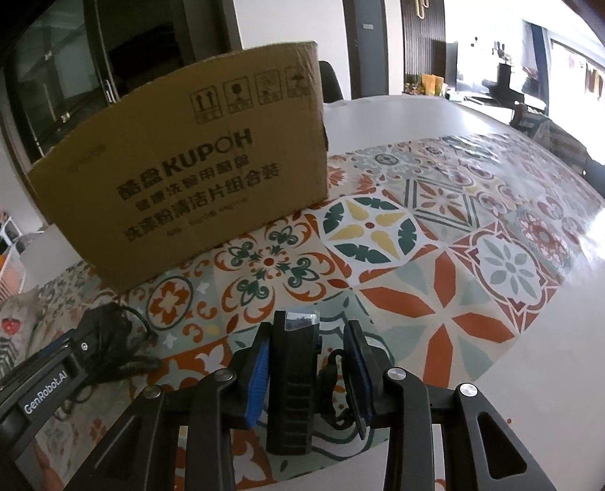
Estimate the true distance between point x=337, y=183 and point x=393, y=413. Use meters. -> 0.234 metres
Range to point x=290, y=158 (meters)? -> 0.187 metres
Along the viewing direction, how far away is point x=330, y=136 (meters)? -> 0.363 metres
As seen in the photo, which lies farther from the camera: point x=393, y=413 or point x=367, y=453? -> Point x=367, y=453
I'd like the distance from the camera to point x=326, y=246. Use meters. -> 0.197 metres
How far does point x=391, y=93 lie from the point of view of this shot (meters)? -> 2.341 metres
Where along the depth axis is point x=337, y=183, counting from the camera (meters)? -> 0.260 metres
